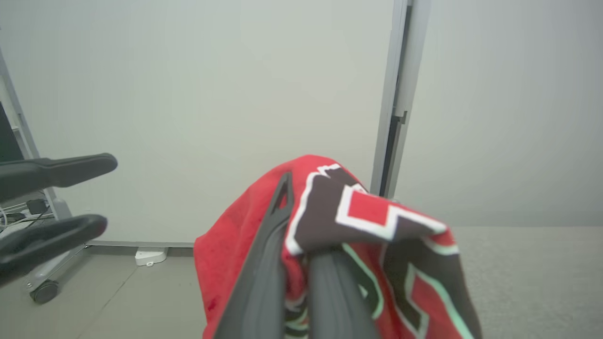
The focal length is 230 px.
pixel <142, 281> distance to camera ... 0.71 m
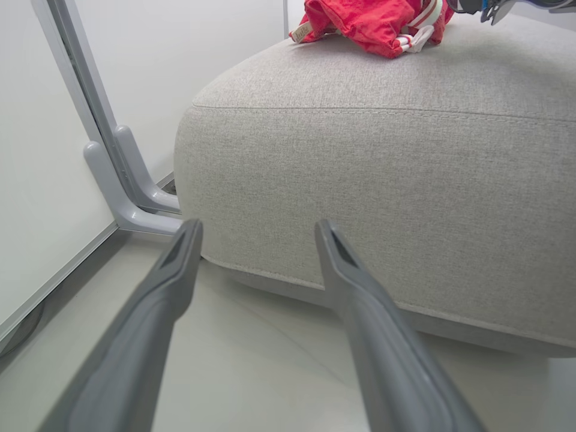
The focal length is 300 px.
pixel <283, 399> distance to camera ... 0.39 m
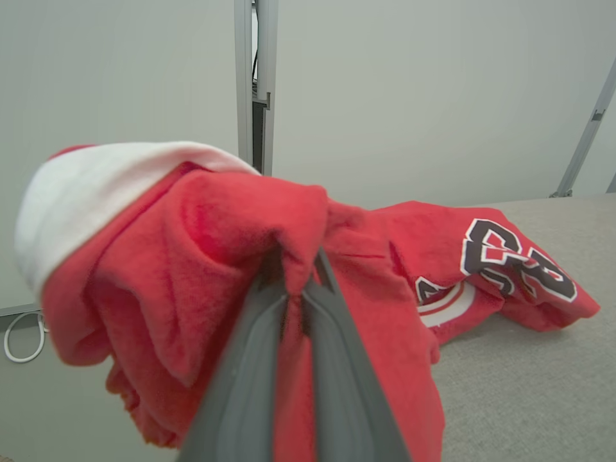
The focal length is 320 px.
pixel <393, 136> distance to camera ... 0.79 m
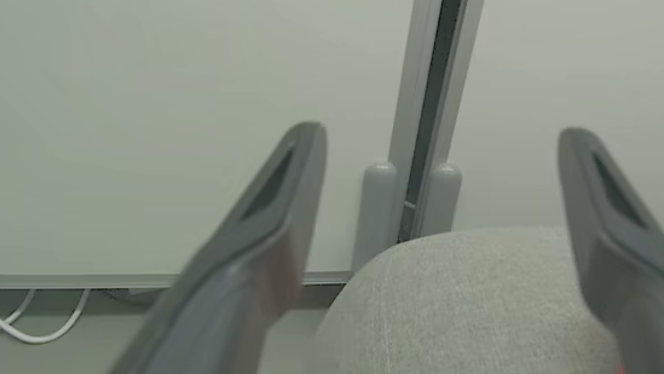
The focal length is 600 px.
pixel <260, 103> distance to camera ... 0.66 m
